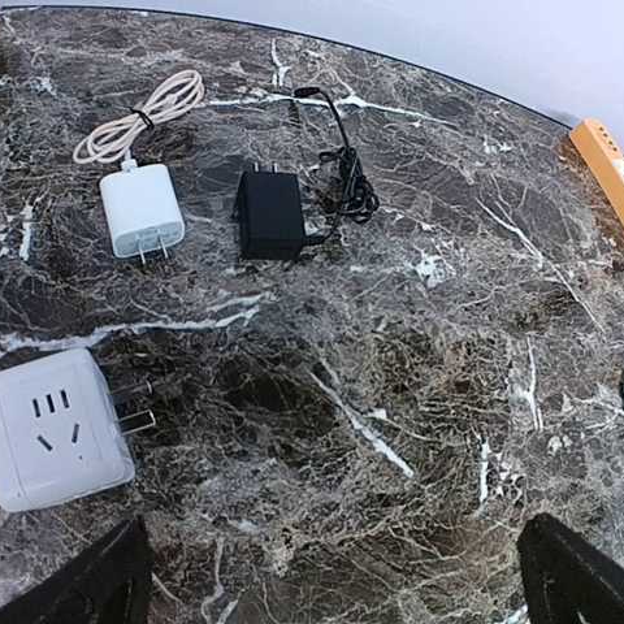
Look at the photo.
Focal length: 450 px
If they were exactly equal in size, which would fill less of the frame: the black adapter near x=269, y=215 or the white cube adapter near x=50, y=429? the black adapter
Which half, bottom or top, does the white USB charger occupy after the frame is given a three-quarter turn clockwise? bottom
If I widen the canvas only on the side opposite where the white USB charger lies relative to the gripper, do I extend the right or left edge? right
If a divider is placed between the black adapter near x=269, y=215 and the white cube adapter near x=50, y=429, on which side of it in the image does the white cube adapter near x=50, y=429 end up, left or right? left
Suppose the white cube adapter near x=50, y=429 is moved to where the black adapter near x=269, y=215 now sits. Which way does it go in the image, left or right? right
